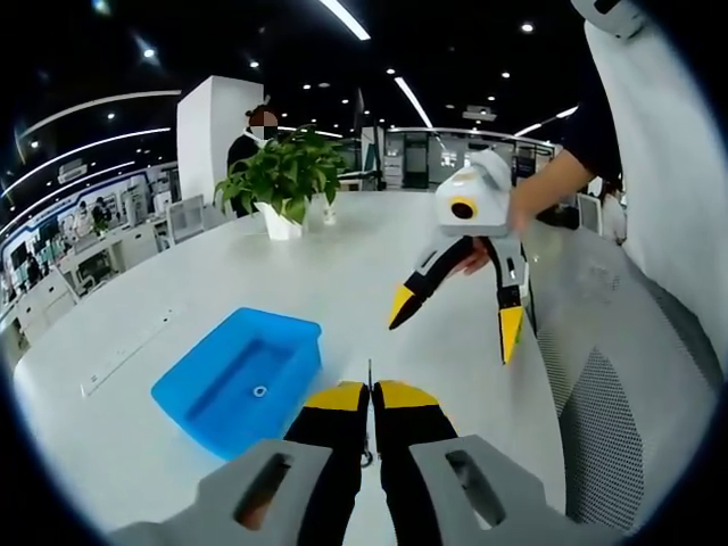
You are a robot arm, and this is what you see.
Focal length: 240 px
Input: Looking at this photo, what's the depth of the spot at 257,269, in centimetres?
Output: 51.1 centimetres.
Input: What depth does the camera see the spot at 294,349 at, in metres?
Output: 0.264 metres.
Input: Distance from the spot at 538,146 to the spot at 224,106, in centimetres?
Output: 647.3 centimetres.
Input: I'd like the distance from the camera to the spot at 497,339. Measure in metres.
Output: 0.277 metres.
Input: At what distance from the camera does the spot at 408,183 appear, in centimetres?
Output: 567.6 centimetres.
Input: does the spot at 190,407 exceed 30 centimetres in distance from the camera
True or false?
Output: False.
